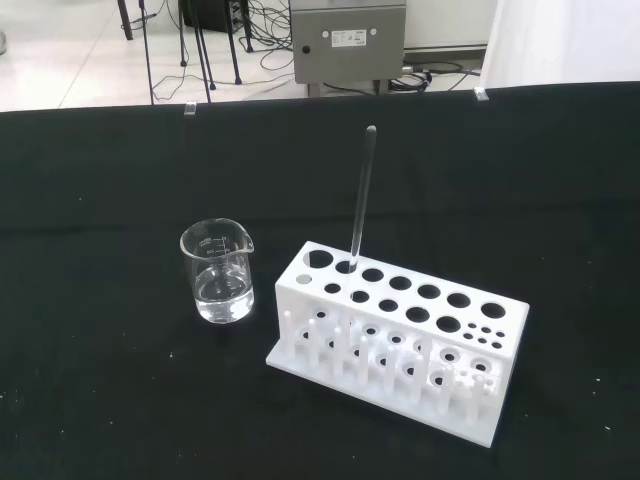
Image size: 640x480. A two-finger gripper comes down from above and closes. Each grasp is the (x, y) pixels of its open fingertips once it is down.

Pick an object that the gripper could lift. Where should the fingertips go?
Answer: [[175, 265], [260, 250]]

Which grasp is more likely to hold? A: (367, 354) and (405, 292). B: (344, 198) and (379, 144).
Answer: B

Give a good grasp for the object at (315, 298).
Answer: [[354, 203], [399, 147]]

